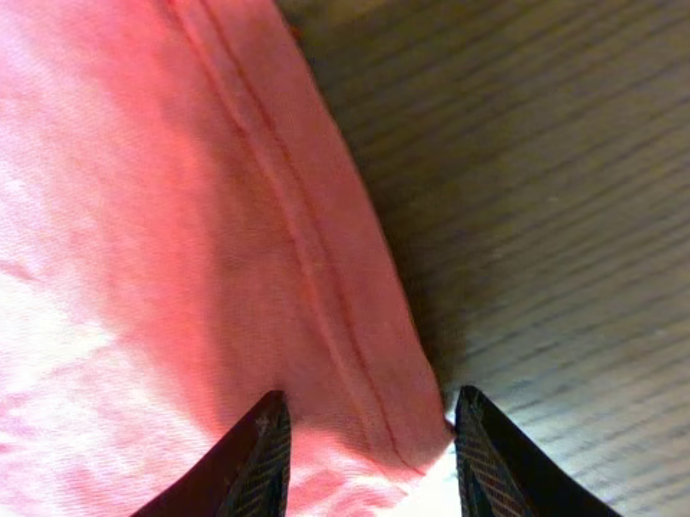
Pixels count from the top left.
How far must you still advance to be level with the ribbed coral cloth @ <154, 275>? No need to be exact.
I'd say 0.02 metres.
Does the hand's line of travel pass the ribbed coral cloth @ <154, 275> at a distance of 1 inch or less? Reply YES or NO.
NO
